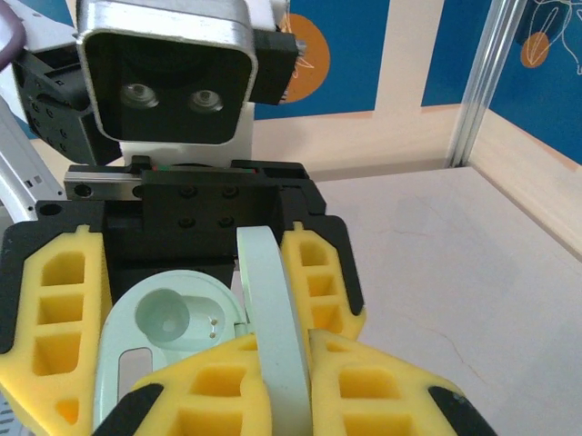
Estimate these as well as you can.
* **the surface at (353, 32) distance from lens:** 65.6 centimeters
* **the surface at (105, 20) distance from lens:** 7.6 centimeters
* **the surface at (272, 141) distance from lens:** 76.3 centimeters
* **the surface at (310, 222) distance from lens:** 13.8 centimeters
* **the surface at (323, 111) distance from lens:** 74.2 centimeters
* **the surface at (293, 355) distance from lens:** 6.8 centimeters
